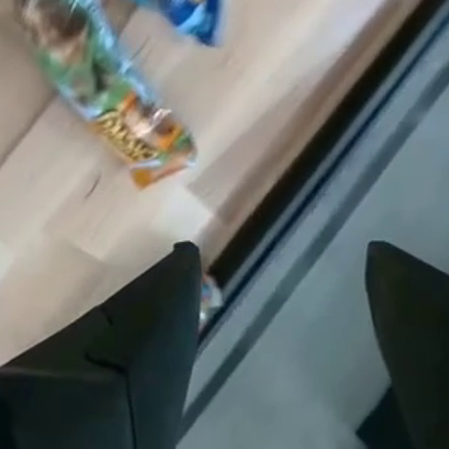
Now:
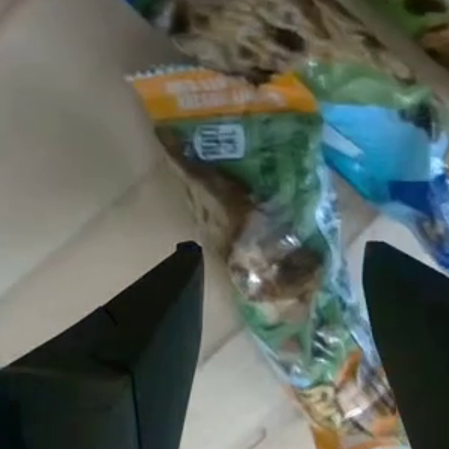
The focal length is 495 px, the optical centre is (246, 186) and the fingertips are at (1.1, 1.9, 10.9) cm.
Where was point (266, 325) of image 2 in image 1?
[60, 71]
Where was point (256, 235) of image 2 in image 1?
[33, 0]
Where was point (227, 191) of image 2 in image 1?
out of view
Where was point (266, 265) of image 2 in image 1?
[47, 23]
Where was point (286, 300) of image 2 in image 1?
[67, 48]
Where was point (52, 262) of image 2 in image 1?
out of view
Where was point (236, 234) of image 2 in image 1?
[18, 0]
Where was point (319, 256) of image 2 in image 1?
[84, 18]
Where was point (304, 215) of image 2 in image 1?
out of view
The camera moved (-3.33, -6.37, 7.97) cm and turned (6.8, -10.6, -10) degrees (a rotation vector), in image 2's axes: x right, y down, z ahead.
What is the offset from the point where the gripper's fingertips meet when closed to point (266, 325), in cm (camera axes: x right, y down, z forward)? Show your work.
In image 1: (60, 71)
Lens distortion: small
Corrected for the turn = (60, 71) rotated by (-6.8, 10.6, 10) degrees = (177, 115)
Parallax in y = 115 - 325 = -210 px
Pixels from centre = 115 - 186 = -71 px
Depth = (focal length * move down - pixels from centre * move ahead) / parallax = (495 * (-6.37) - (-71) * 7.97) / (-210) = (-3153.15 - (-565.87)) / (-210) = -2587.28 / (-210) = 12.3 cm
Right of the camera = (x - centre x) * depth / focal length = (266 - 246) * 12.3 / 495 = 0.5 cm
Down from the camera = (y - centre y) * depth / focal length = (325 - 186) * 12.3 / 495 = 3.5 cm
Offset = (right, down, depth) - fingertips = (0.5, 3.5, 12.3) - (1.1, 1.9, 10.9) = (-0.6, 1.6, 1.4) cm
Between the fingers? no
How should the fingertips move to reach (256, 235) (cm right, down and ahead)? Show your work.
In image 1: (33, 0)
Lens distortion: small
Corrected for the turn = (33, 0) rotated by (-6.8, 10.6, 10) degrees = (167, 49)
Parallax in y = 49 - 235 = -186 px
Pixels from centre = 49 - 186 = -137 px
Depth = (focal length * move down - pixels from centre * move ahead) / parallax = (495 * (-6.37) - (-137) * 7.97) / (-186) = (-3153.15 - (-1091.89)) / (-186) = -2061.26 / (-186) = 11.1 cm
Right of the camera = (x - centre x) * depth / focal length = (256 - 246) * 11.1 / 495 = 0.2 cm
Down from the camera = (y - centre y) * depth / focal length = (235 - 186) * 11.1 / 495 = 1.1 cm
Offset = (right, down, depth) - fingertips = (0.2, 1.1, 11.1) - (1.1, 1.9, 10.9) = (-0.9, -0.8, 0.2) cm
Between the fingers? yes
